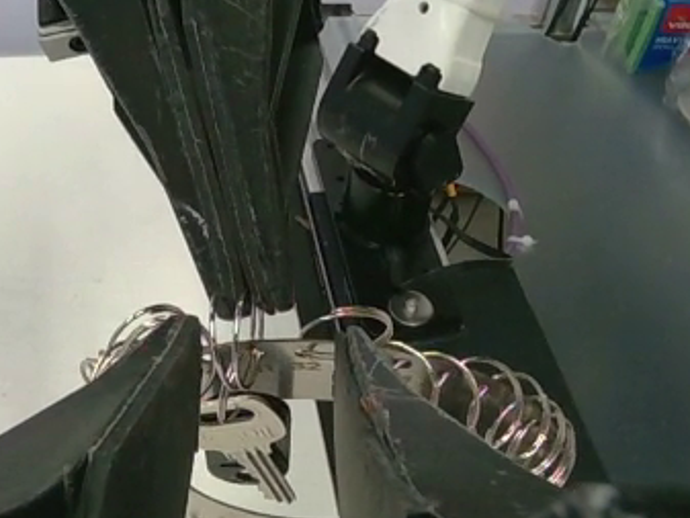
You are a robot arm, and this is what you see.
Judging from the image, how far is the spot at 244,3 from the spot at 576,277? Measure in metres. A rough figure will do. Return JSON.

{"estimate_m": 0.48}

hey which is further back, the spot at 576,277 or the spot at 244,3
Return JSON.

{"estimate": "spot at 576,277"}

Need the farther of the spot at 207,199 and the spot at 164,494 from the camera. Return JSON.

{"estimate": "spot at 207,199"}

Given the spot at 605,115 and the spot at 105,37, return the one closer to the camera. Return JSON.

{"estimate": "spot at 105,37"}

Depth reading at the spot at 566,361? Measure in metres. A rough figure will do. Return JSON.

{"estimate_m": 0.54}

